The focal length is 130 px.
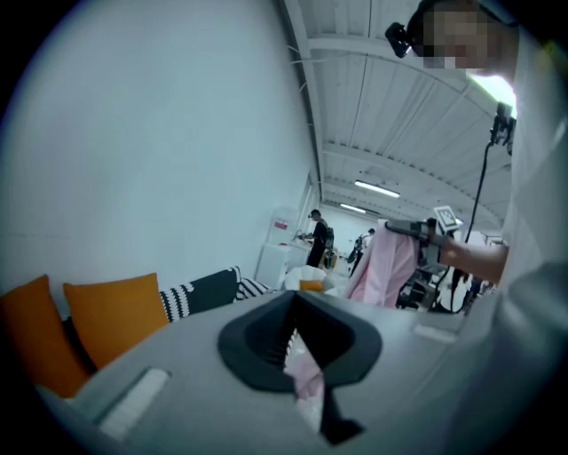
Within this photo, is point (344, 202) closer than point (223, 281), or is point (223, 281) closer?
point (223, 281)

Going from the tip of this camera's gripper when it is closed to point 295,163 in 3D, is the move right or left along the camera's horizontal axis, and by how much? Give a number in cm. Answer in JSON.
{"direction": "right", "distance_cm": 10.4}

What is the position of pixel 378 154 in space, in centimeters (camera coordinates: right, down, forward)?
(177.5, -143.4, 216.4)

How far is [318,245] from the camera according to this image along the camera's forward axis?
306.3cm

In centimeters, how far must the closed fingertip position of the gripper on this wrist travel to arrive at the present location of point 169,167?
68.4

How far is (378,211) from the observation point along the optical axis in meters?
4.938

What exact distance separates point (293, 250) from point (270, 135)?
1940 mm

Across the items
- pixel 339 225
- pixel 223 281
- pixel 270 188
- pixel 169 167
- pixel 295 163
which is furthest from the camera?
pixel 339 225

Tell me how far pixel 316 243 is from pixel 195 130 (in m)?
2.946

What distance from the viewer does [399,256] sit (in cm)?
26.3

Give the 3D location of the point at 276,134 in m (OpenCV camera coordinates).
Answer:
(-0.118, -0.900, 1.156)

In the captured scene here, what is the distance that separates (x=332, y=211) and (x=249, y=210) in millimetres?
5054

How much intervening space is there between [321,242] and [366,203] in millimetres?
3500

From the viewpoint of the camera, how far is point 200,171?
59.2cm

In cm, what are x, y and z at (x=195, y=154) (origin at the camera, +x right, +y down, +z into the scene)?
(-45.4, -35.5, 53.1)

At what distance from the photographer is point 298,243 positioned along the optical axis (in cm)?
266.3

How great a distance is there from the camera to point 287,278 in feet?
6.445

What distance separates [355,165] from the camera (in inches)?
115.46

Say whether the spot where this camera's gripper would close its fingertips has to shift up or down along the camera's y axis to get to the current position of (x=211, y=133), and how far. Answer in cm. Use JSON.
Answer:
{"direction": "up", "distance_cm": 54.2}

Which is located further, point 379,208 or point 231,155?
point 379,208

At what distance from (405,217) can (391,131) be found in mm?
4534

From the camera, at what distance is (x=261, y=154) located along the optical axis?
1048 millimetres

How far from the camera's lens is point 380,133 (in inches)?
64.91

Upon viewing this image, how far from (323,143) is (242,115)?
2229 mm

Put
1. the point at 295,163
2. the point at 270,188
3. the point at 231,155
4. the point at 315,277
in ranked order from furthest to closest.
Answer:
the point at 315,277 > the point at 295,163 > the point at 270,188 > the point at 231,155

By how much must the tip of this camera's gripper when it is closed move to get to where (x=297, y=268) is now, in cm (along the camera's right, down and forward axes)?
(15.1, 67.3, 213.2)

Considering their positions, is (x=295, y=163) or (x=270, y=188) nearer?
(x=270, y=188)
